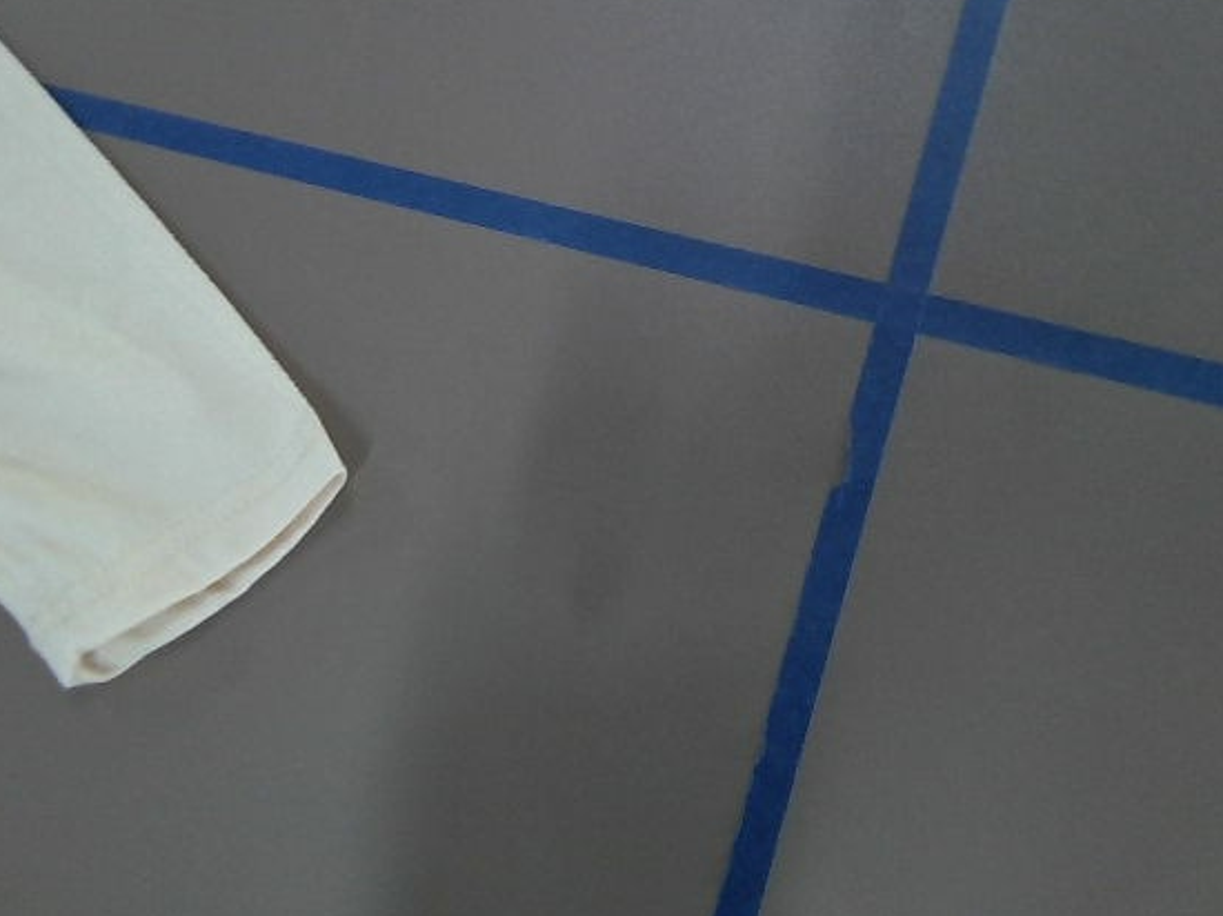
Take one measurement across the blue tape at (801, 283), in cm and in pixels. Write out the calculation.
Real span ≈ 23.2 cm
Edge pixels: (61, 105), (878, 303)
Span in pixels = √((878 - 61)² + (303 - 105)²) = 841 px
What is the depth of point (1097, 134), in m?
0.245
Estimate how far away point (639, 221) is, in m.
0.261
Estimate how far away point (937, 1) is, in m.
0.253
